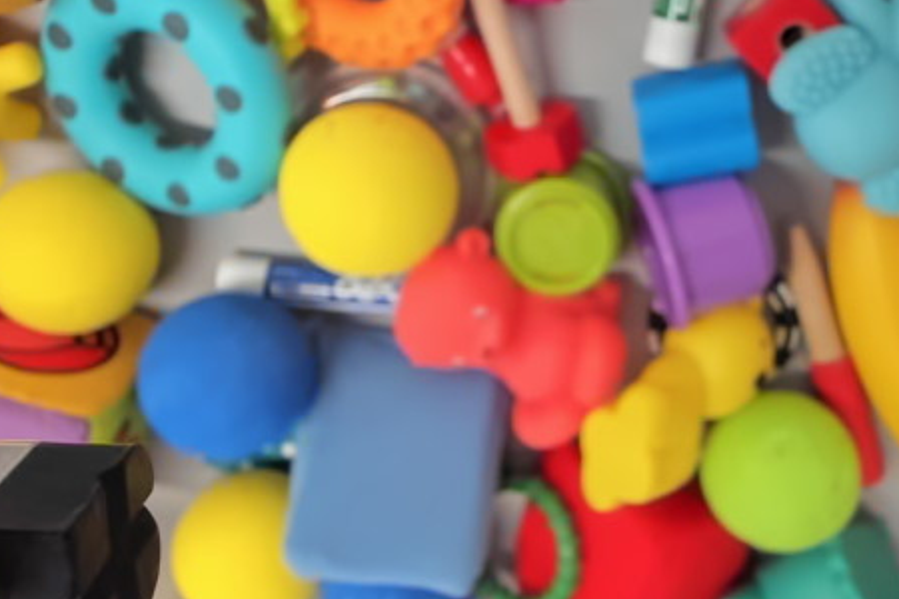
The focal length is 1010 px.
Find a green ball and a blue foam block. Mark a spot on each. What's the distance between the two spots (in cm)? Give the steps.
Green ball: pixel (782, 458), depth ≈ 37.5 cm
Blue foam block: pixel (400, 442), depth ≈ 38.6 cm
Gap across the image ≈ 14.3 cm
Depth gap = 38.6 - 37.5 = 1.1 cm
Total distance = √(gap across the image² + depth gap²) = √(14.3² + 1.1²) = 14.3 cm
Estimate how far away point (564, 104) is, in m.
0.37
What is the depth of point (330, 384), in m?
0.40
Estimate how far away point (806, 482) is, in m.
0.37
